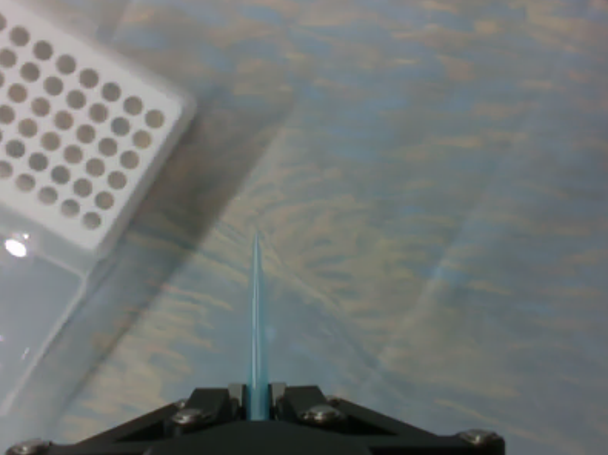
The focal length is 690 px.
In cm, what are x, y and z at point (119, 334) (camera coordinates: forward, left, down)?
(35.9, 9.6, 5.5)

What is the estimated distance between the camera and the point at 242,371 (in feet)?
1.224

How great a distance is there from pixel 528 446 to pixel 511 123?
0.601 feet

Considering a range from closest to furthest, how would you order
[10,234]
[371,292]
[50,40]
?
[50,40], [10,234], [371,292]

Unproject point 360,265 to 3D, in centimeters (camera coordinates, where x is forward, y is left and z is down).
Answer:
(37.1, -3.0, 2.0)

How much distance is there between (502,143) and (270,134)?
0.123 meters

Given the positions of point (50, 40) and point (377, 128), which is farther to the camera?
point (377, 128)

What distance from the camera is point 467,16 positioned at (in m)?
0.354

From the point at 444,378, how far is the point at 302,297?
0.305 ft

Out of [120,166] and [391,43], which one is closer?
[120,166]

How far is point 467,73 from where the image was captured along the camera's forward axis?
14.18 inches

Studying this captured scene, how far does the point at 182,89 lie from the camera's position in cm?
34.0

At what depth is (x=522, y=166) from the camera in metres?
0.374

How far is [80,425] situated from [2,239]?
106 millimetres

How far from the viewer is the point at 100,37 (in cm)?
32.9

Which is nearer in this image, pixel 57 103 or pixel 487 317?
pixel 57 103

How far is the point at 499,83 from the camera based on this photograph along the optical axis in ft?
1.194

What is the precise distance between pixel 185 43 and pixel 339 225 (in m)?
0.121

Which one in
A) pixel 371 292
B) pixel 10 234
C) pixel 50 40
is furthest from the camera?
pixel 371 292

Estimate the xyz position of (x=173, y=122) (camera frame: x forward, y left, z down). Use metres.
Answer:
(0.289, 0.055, -0.044)

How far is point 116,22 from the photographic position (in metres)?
0.329

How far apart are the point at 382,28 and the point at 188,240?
14.6 cm

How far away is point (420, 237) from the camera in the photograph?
0.373m
